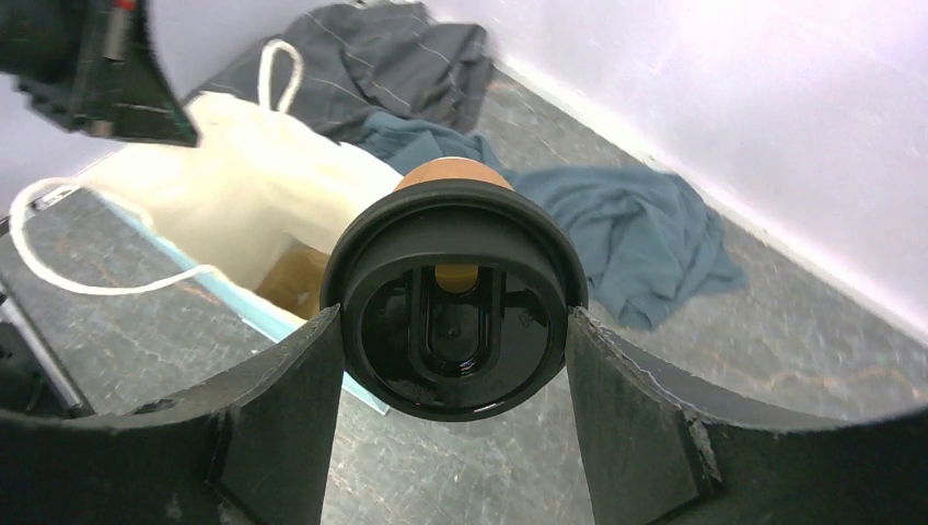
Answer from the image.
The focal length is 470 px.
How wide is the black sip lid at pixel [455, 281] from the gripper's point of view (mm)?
About 79 millimetres across.

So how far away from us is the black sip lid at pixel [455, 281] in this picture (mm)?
It's 146 millimetres away.

